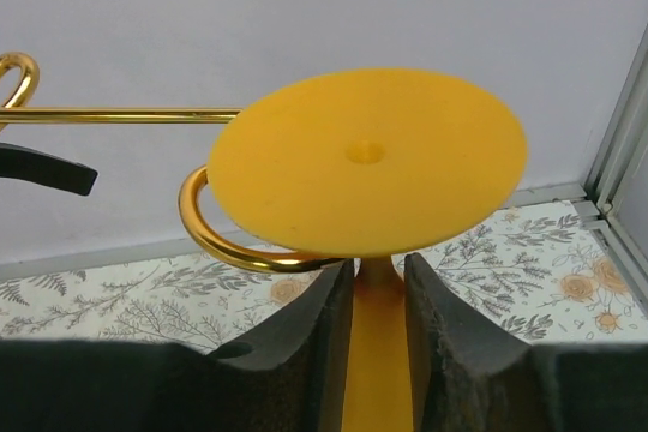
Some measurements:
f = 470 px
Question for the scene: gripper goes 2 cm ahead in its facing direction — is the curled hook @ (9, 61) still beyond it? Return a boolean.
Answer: True
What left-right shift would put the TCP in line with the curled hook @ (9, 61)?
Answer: 11.4 cm to the left.
